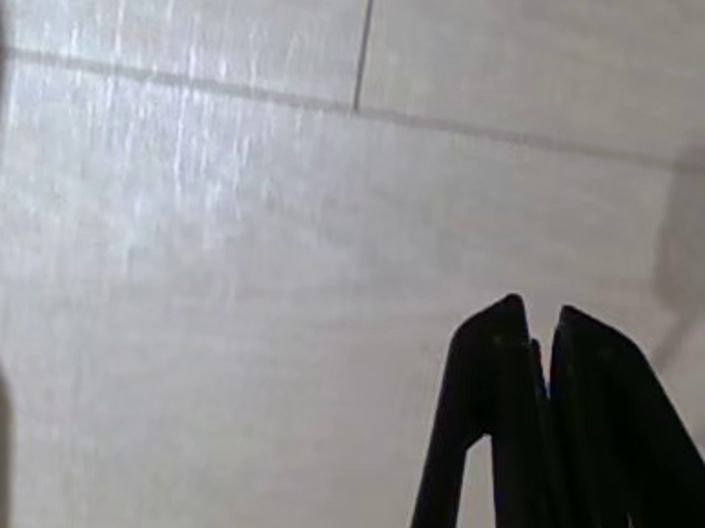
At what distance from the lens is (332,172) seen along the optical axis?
0.428 m

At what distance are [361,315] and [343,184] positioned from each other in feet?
0.159

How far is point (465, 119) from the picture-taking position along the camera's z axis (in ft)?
1.376

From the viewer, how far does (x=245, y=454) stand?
0.450m

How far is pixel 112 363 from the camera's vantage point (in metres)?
0.449

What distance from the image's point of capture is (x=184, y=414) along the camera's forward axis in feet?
1.476

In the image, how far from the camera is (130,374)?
449 millimetres

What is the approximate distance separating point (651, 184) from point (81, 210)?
0.676 ft

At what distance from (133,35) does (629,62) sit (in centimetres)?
17.3

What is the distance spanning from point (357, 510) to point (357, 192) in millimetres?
123

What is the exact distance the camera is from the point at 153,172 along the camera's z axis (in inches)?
17.12

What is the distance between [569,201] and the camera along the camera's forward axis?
0.421 m

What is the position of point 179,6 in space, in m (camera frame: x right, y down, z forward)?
(-0.058, -0.088, 0.424)

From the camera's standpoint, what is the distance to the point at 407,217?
42.8cm

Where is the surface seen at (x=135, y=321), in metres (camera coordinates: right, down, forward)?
(-0.079, 0.022, 0.445)

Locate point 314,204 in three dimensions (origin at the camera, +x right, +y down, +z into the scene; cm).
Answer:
(-1.3, -2.0, 43.1)
